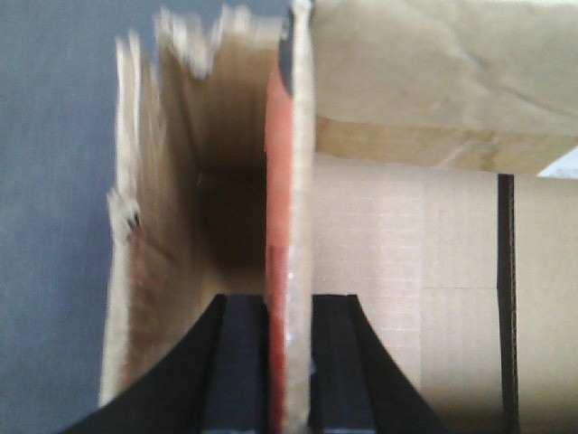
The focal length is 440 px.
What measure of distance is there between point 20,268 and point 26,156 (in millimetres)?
94

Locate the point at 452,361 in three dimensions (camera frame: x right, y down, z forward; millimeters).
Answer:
(106, 100, 273)

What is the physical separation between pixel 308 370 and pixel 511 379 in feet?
0.839

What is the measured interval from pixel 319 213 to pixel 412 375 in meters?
0.111

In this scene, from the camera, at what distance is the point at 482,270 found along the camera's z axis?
0.284 metres

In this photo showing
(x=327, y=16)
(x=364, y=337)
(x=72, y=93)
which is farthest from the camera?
(x=72, y=93)

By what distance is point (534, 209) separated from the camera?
0.292 metres

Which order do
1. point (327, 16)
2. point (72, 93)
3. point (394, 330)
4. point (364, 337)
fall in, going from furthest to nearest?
point (72, 93) > point (394, 330) > point (327, 16) > point (364, 337)

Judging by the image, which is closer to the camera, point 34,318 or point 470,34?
point 470,34

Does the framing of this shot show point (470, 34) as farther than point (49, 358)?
No

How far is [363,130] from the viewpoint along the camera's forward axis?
0.213 metres

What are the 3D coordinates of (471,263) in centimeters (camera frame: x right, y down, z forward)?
(12.2, 4.2, 28.4)

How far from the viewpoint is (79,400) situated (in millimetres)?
325

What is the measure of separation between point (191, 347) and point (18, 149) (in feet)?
1.186

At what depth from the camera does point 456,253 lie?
28.4 centimetres

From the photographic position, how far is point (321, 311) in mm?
91

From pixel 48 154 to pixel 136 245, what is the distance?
1.009 ft

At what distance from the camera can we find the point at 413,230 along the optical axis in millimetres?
282

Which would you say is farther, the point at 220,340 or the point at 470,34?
the point at 470,34

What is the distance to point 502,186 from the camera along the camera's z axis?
29.0 cm

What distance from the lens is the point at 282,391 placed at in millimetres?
74

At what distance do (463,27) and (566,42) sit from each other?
3.0cm

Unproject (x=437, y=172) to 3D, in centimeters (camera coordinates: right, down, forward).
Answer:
(10.1, -1.6, 28.4)
